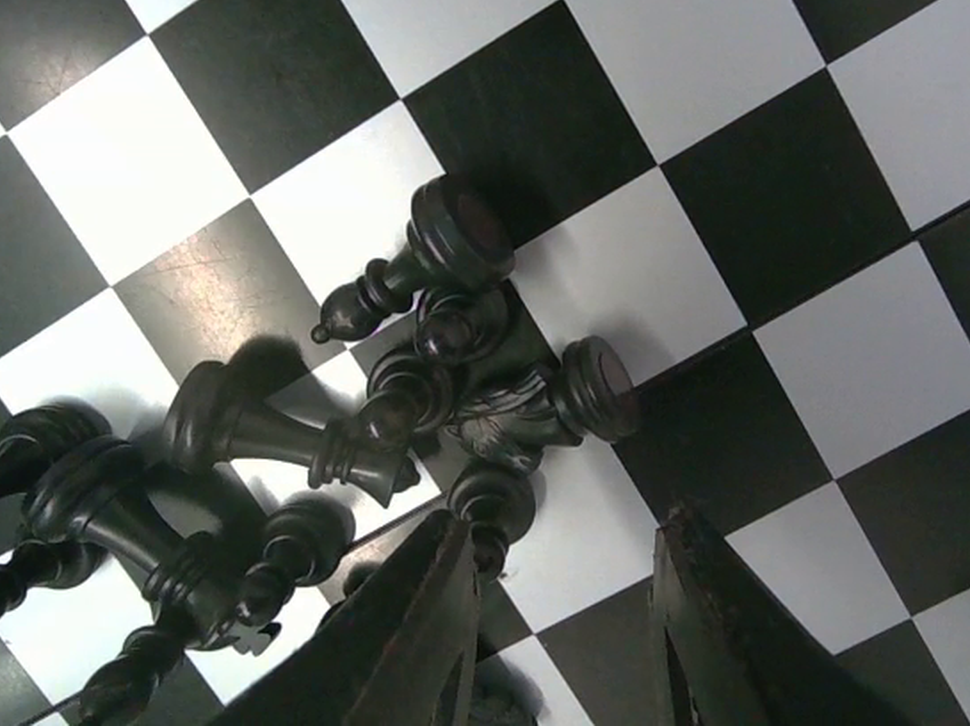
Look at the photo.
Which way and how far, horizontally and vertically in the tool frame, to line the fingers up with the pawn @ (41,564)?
93 mm to the left; 24 mm down
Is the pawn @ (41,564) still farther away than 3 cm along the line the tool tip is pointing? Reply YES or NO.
NO
